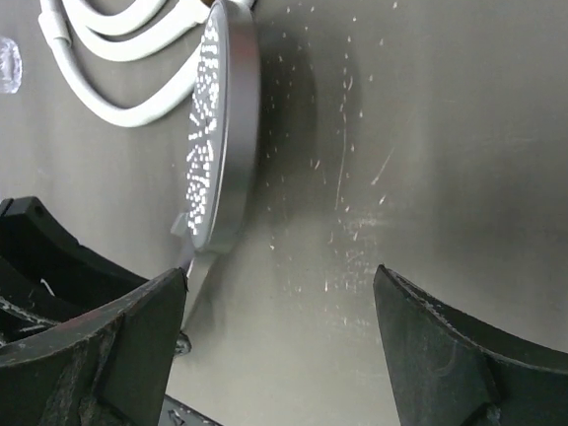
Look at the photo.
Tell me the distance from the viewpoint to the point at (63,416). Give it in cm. 6.8 cm
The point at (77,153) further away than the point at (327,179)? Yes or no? yes
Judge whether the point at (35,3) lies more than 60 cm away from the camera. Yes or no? no
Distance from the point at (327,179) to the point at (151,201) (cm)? 17.5 cm
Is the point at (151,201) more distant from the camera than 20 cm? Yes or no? yes
